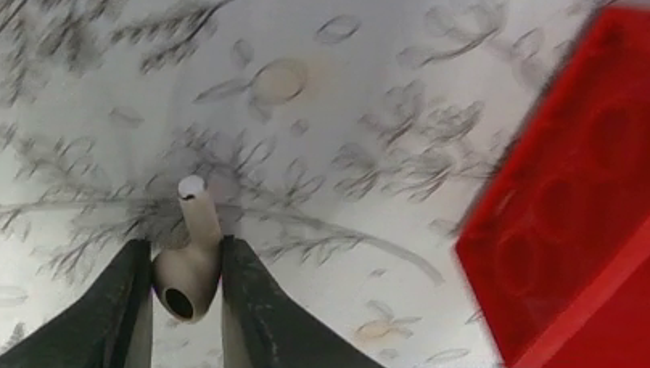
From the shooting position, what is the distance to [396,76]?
0.128m

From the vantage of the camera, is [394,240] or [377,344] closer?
[394,240]

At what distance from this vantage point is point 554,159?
136 millimetres

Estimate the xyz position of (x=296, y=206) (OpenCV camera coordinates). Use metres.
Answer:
(-0.006, 0.005, 0.147)

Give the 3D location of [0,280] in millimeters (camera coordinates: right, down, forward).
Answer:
(-72, 22, 145)

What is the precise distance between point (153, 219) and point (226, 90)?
0.117 feet

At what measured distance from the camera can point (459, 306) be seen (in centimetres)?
18.9

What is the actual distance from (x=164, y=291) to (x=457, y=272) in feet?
0.239

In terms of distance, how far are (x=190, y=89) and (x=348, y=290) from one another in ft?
0.246

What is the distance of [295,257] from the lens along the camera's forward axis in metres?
0.160

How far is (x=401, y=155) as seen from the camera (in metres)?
0.142

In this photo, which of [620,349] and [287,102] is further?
[620,349]

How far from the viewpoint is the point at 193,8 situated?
0.352 feet

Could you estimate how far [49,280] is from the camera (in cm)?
14.8

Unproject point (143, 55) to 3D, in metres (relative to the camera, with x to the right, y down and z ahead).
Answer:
(-0.030, -0.021, 0.111)

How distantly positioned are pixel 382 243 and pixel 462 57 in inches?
2.02

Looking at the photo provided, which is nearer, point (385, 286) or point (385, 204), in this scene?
point (385, 204)

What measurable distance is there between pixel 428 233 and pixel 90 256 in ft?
0.247

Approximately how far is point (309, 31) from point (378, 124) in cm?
2.7

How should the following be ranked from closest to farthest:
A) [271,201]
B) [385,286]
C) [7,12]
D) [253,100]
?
[7,12] → [253,100] → [271,201] → [385,286]

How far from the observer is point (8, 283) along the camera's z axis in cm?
14.6

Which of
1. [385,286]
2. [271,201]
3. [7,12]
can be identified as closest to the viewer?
[7,12]

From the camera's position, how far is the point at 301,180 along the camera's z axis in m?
0.142
